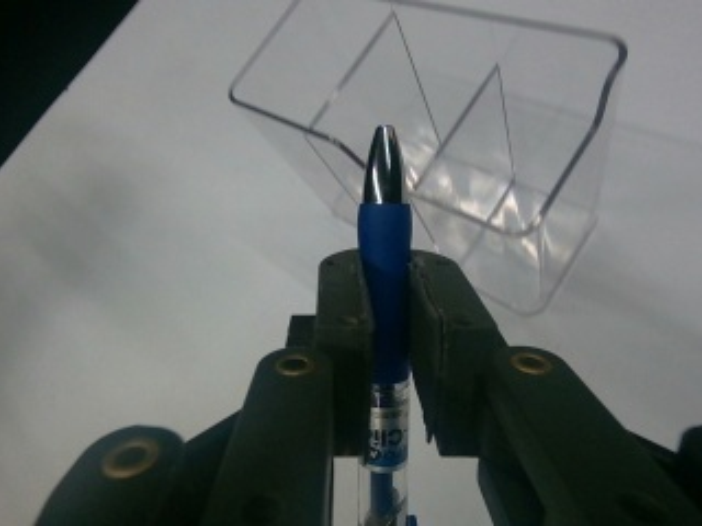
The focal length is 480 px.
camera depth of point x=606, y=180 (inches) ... 8.7
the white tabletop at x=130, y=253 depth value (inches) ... 12.7
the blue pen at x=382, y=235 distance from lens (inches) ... 3.8
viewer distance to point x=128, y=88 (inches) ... 15.8
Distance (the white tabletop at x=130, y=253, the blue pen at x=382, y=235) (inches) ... 10.8
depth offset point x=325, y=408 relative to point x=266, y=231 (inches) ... -8.8
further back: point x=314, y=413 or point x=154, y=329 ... point x=154, y=329
